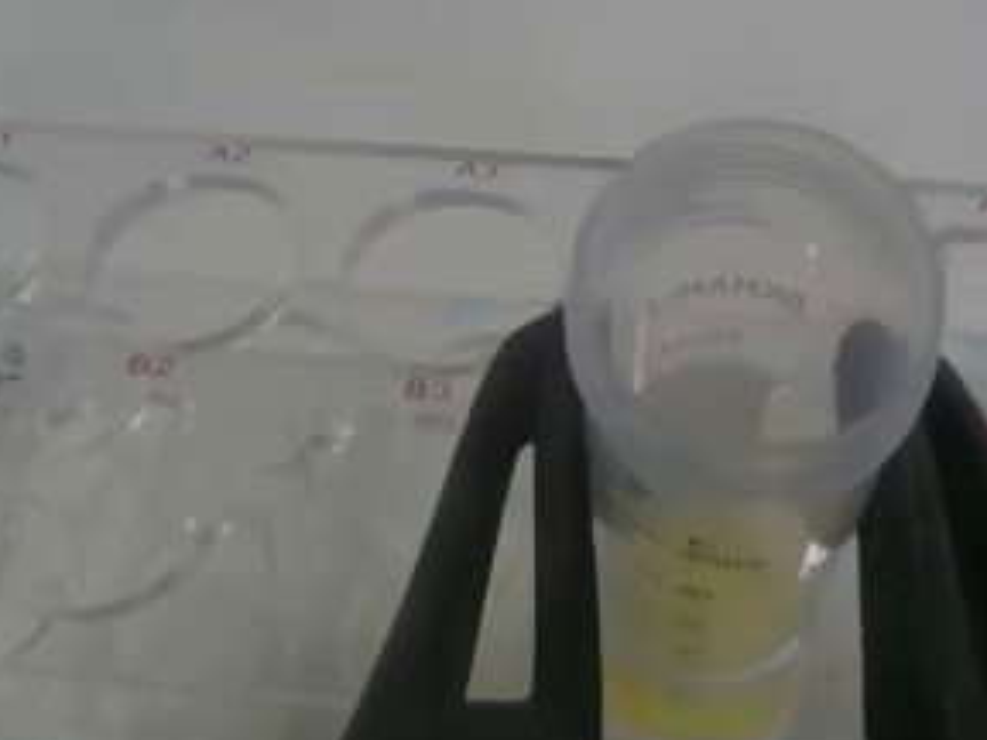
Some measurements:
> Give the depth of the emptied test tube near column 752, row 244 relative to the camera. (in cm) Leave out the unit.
10.7
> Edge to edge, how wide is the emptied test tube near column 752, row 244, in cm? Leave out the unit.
2.7
